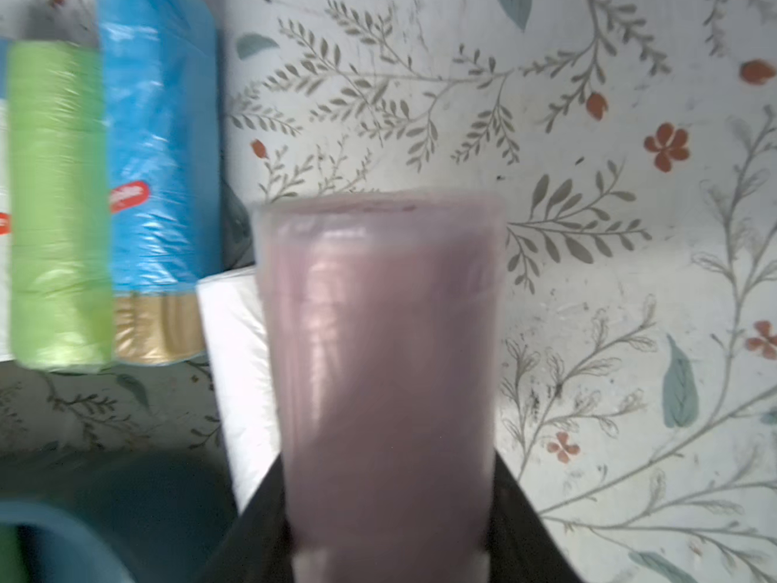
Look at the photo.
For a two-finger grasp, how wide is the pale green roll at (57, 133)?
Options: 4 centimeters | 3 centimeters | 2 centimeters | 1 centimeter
4 centimeters
